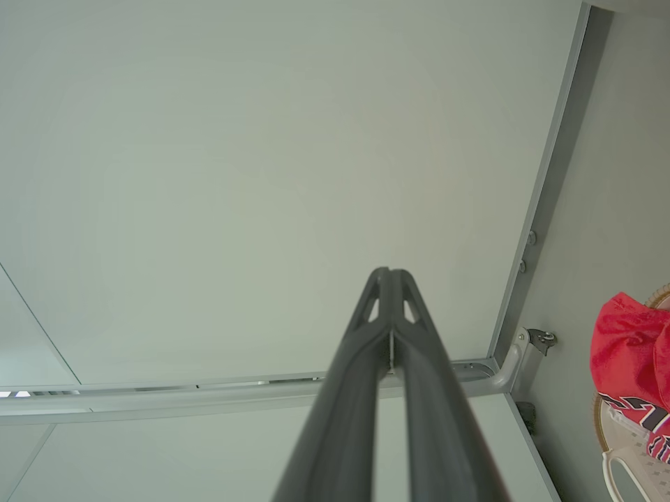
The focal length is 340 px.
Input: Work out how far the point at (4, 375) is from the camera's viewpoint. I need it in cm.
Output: 96.9 cm or so.
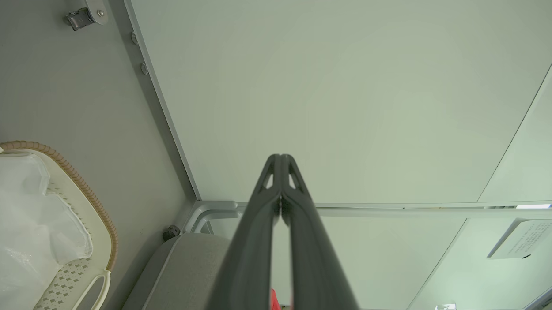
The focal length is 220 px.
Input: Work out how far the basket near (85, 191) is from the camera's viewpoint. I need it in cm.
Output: 36.7 cm or so.
